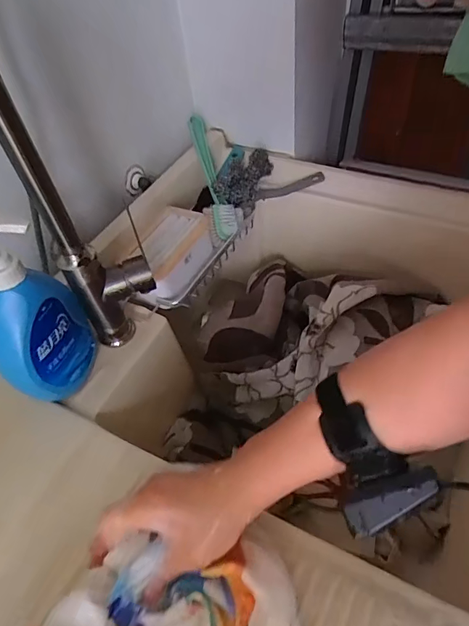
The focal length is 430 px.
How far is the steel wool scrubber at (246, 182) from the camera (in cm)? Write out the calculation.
Opposite edges: (259, 148), (228, 204)
Physical size parallel to the image plane ≈ 9.7 cm
Apparent size = √((259 − 228)² + (204 − 148)²) = 64 px
Distance = focal length × physical size / apparent size = 430 × 9.7 / 64 = 65.2 cm
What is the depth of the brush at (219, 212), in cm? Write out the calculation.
Opposite edges: (197, 114), (224, 242)
Physical size parallel to the image plane ≈ 19.5 cm
Apparent size = √((224 − 197)² + (242 − 114)²) = 131 px
Distance = focal length × physical size / apparent size = 430 × 19.5 / 131 = 64.0 cm
